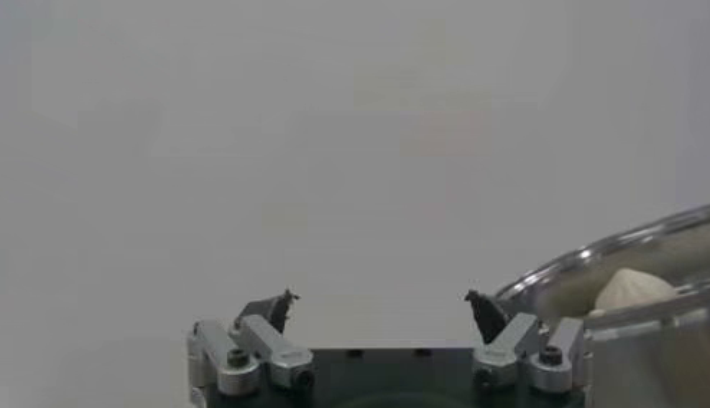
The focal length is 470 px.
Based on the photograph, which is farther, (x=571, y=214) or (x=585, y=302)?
(x=571, y=214)

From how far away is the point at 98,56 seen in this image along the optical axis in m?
0.697

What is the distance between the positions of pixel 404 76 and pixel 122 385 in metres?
0.616

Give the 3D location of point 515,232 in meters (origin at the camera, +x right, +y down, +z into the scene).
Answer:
(0.231, 0.040, 0.683)

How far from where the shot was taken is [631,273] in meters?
0.451

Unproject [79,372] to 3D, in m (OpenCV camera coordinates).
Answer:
(-0.408, 0.250, 0.701)

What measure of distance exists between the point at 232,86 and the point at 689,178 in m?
0.689

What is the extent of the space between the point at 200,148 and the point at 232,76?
11.6cm

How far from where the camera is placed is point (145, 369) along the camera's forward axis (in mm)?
700

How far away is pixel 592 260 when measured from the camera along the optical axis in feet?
1.670

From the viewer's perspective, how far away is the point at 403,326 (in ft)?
2.262

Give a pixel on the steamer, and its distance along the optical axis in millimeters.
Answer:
(699, 342), 267 millimeters

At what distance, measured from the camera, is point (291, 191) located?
694mm

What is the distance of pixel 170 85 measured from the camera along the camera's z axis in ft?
2.285

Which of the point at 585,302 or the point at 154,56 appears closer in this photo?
the point at 585,302

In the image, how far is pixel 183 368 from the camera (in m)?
0.698

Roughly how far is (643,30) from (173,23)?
2.305ft
